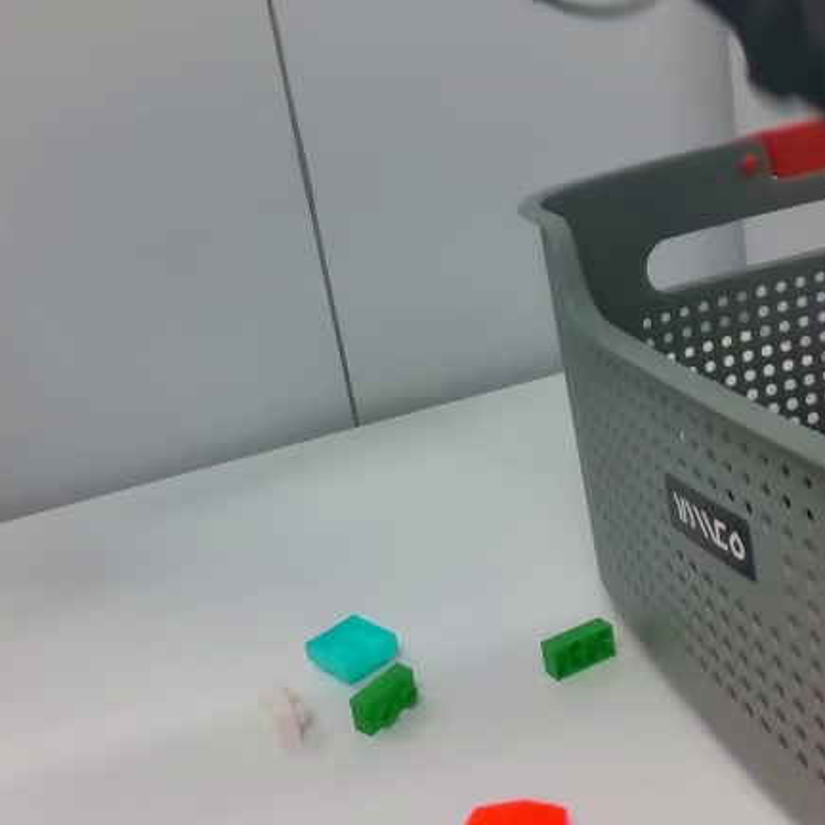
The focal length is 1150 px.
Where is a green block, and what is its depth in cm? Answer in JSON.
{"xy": [589, 644], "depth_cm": 51.6}
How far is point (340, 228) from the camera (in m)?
0.830
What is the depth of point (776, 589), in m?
0.370
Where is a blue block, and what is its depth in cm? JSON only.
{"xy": [354, 648], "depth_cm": 55.1}
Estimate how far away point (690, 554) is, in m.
0.427
